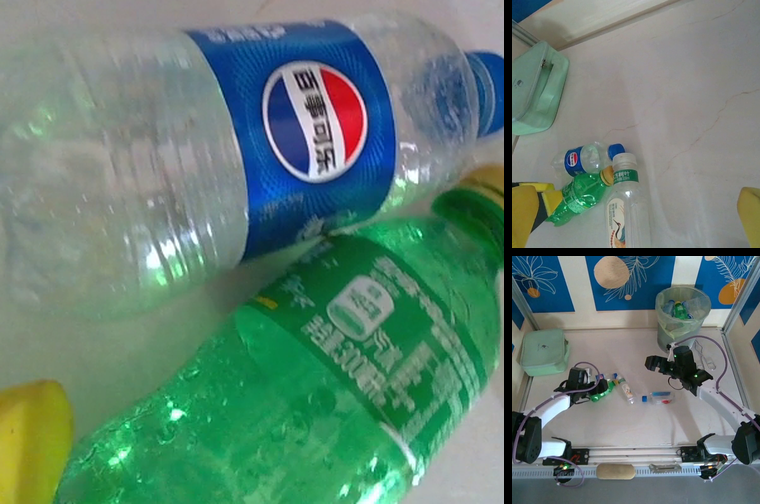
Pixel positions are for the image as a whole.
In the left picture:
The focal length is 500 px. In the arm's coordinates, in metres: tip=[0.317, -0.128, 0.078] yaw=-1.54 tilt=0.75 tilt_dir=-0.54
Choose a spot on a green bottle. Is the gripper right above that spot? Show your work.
Green bottle: pixel (345, 384)
Going straight down, the gripper lands at: (308, 401)
Error right in the image ~ 0.008 m
Error up in the image ~ 0.003 m
Image right, in the arm's axes = (cos(yaw), sin(yaw)) = (cos(-1.54), sin(-1.54)) = (0.031, -1.000)
Image up, in the arm's axes = (-sin(yaw), cos(yaw)) = (1.000, 0.031)
Move = error right * image right + error up * image up = 0.008 * (0.031, -1.000) + 0.003 * (1.000, 0.031) = (0.003, -0.008) m
Goal = tip + move = (0.317, -0.128) + (0.003, -0.008) = (0.320, -0.136) m
Distance to move = sqrt(0.003**2 + (-0.008)**2) = 0.009 m
Lined up (within 0.02 m)? 0.009 < 0.02, so yes
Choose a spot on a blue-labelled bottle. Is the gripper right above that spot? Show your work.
Blue-labelled bottle: pixel (282, 144)
Going straight down, the gripper lands at: (308, 401)
Error right in the image ~ -0.005 m
Error up in the image ~ 0.051 m
Image right, in the arm's axes = (cos(yaw), sin(yaw)) = (cos(-1.54), sin(-1.54)) = (0.031, -1.000)
Image up, in the arm's axes = (-sin(yaw), cos(yaw)) = (1.000, 0.031)
Move = error right * image right + error up * image up = -0.005 * (0.031, -1.000) + 0.051 * (1.000, 0.031) = (0.051, 0.007) m
Goal = tip + move = (0.317, -0.128) + (0.051, 0.007) = (0.368, -0.121) m
Distance to move = sqrt(0.051**2 + 0.007**2) = 0.051 m
Lined up (within 0.02 m)? 0.051 >= 0.02, so no
